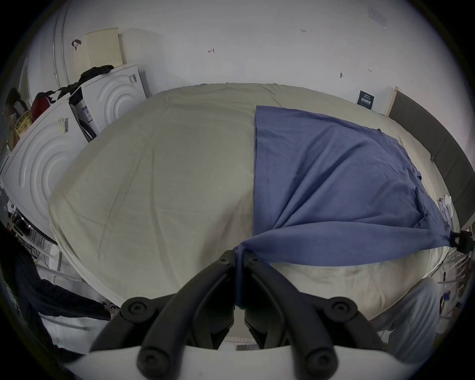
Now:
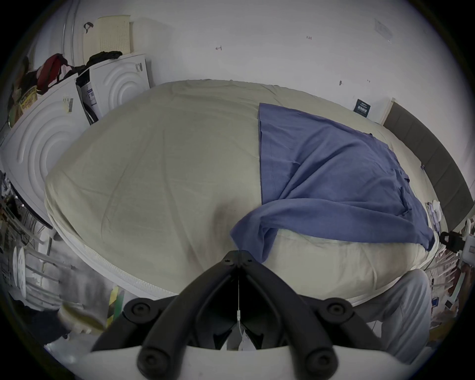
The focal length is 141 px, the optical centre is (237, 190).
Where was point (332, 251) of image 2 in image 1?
[338, 283]
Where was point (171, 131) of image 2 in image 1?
[161, 149]
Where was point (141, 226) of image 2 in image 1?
[132, 260]
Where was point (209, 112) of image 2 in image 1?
[201, 123]
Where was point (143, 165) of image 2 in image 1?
[133, 191]
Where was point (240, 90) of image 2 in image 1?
[236, 93]
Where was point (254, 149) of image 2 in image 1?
[249, 163]
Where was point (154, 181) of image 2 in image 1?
[142, 209]
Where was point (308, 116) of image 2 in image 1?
[310, 115]
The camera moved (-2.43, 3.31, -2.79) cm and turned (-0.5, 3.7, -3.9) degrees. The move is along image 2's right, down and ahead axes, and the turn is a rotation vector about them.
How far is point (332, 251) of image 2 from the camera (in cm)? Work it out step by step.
Match in image 1: (338, 283)
Lens distortion: too large to triangulate
Depth ≈ 14.8 cm
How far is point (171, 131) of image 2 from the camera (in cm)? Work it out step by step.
Match in image 1: (161, 149)
Lens distortion: too large to triangulate
Depth ≈ 29.6 cm
